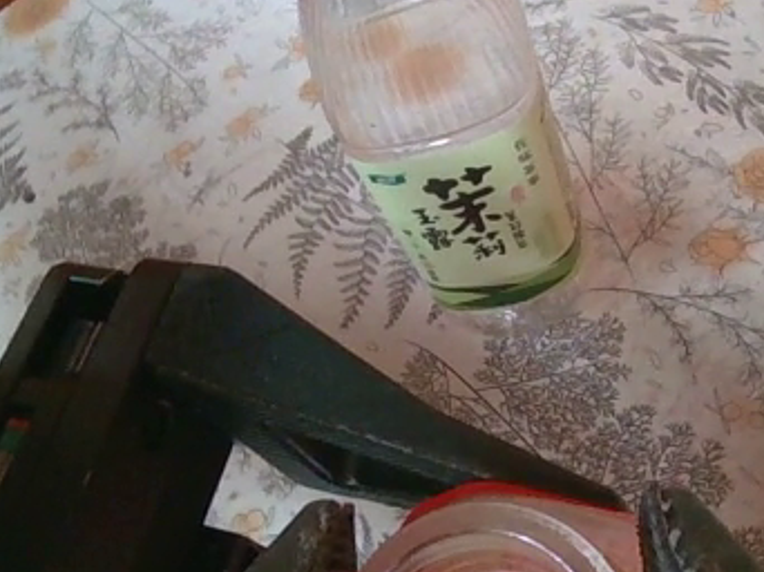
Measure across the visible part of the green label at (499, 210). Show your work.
True size: about 5.4 cm
Opposite edges: (403, 242), (566, 189)
Size in pixels = sqrt((566 - 403)^2 + (242 - 189)^2) = 171 px
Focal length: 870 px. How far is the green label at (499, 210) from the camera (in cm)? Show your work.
Depth = focal length * true size / size in pixels = 870 * 5.4 / 171 = 27.5 cm
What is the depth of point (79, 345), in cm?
14.6
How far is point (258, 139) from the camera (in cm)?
43.5
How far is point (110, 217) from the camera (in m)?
0.43
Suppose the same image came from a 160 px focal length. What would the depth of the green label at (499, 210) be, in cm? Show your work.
Depth = focal length * true size / size in pixels = 160 * 5.4 / 171 = 5.1 cm
